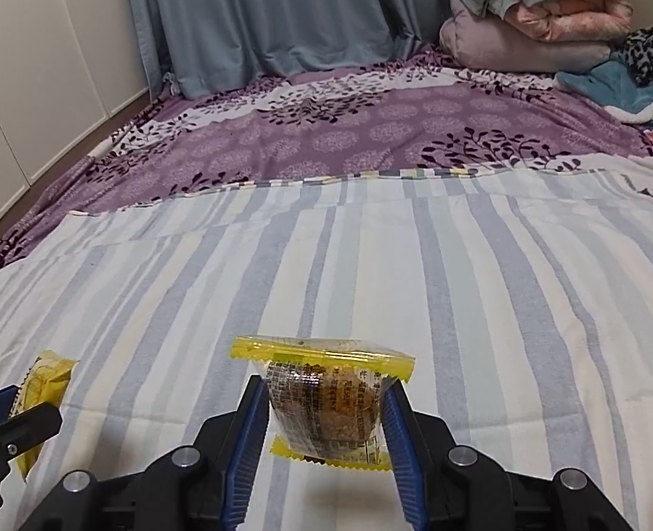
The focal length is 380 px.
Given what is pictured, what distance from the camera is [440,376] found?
8.70 inches

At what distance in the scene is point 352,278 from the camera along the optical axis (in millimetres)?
314

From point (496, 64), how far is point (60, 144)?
1.351 metres

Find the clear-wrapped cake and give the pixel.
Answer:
(322, 405)

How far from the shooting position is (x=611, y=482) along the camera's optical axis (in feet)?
0.446

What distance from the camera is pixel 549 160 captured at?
58.4cm

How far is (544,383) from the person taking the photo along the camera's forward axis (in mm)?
198

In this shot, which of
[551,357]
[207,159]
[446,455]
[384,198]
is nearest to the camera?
[446,455]

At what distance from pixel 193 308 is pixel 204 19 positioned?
51.23 inches

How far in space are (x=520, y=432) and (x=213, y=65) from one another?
4.810 feet

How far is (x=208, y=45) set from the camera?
3.917ft

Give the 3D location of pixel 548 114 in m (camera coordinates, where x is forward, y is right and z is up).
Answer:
(0.726, 0.521, 0.363)

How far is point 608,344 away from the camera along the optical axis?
0.203 metres

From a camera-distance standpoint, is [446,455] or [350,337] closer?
[446,455]

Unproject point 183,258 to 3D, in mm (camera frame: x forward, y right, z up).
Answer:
(404, -161, 10)

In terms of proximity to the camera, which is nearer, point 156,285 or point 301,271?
point 301,271

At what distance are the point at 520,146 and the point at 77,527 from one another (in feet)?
2.547

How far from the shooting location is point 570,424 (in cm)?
17.1
